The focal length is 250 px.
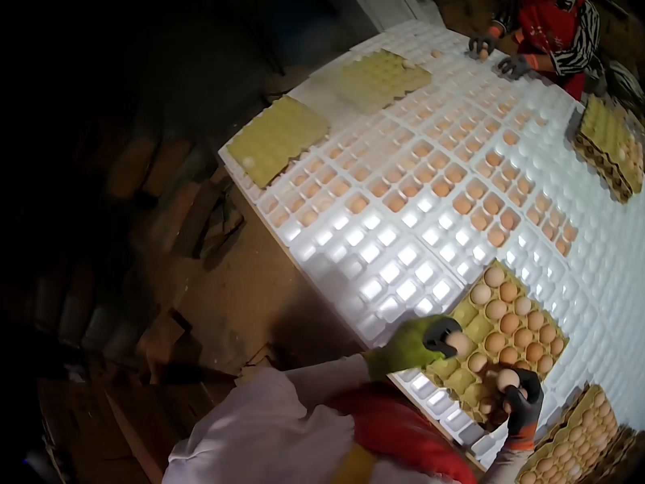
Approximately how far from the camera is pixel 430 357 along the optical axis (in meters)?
0.335

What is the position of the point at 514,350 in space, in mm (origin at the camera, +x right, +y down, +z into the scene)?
(388, 227, 355)

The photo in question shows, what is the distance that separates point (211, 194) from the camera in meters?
1.338

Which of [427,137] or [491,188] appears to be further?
[427,137]

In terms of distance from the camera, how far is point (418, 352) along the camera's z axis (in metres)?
0.327

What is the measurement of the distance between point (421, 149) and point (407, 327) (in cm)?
50.6

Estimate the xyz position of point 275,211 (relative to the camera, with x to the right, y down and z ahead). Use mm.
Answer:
(-133, -84, 687)

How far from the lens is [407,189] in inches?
23.70

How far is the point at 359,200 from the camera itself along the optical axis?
2.017 feet

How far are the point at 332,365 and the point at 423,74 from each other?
0.887 meters

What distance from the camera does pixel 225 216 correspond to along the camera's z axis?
1.579 meters

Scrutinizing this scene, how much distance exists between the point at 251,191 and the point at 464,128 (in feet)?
2.223

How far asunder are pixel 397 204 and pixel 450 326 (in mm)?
328

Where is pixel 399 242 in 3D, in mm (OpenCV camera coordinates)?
(180, 3, 566)

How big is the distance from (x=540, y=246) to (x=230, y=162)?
100.8 centimetres

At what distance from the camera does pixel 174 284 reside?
186.1cm

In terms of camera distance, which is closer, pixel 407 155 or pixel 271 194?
pixel 407 155

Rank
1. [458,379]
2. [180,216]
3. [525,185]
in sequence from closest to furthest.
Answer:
1. [458,379]
2. [525,185]
3. [180,216]

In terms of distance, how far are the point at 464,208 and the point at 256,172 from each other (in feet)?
1.929

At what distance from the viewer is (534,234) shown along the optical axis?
43.7cm

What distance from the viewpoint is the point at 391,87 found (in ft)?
2.191

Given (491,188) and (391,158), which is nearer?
(491,188)

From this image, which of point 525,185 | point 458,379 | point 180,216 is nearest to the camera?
point 458,379
